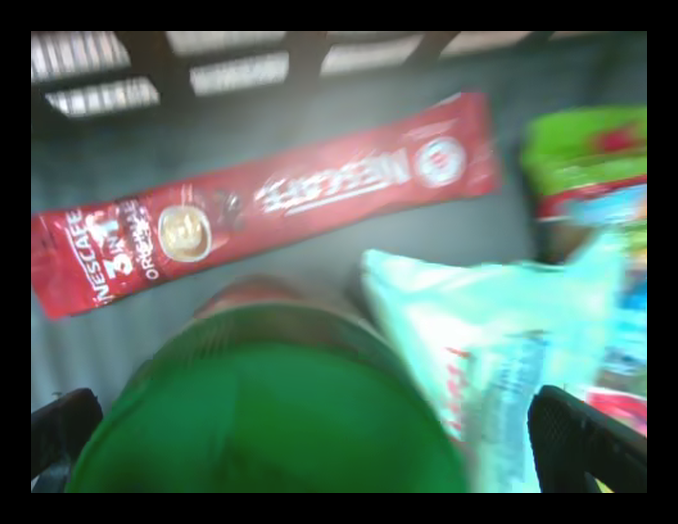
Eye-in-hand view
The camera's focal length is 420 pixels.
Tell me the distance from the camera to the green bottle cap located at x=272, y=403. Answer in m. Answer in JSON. {"value_m": 0.059}
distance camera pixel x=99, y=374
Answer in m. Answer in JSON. {"value_m": 0.142}
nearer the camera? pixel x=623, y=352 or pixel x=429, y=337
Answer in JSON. {"value": "pixel x=429, y=337"}
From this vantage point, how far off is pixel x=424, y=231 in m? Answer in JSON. {"value_m": 0.153}
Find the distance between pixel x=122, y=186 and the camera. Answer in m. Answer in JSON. {"value_m": 0.133}
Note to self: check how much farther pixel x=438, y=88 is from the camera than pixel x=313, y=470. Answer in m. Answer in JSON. {"value_m": 0.080}
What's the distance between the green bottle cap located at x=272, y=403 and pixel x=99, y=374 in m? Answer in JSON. {"value_m": 0.113}
